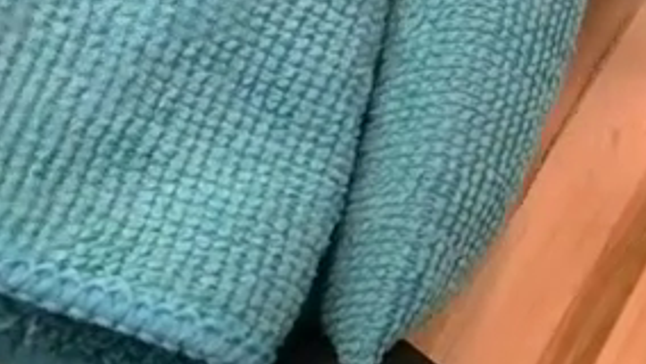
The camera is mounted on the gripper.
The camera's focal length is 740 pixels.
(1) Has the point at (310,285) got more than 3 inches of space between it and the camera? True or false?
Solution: True.
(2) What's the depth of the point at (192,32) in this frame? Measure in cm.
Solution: About 9.6 centimeters.
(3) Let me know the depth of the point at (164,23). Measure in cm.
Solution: About 9.4 centimeters.
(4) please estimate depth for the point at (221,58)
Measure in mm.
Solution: About 98 millimeters.
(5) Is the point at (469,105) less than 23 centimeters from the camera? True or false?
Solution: True.
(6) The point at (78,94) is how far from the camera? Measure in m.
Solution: About 0.089 meters.
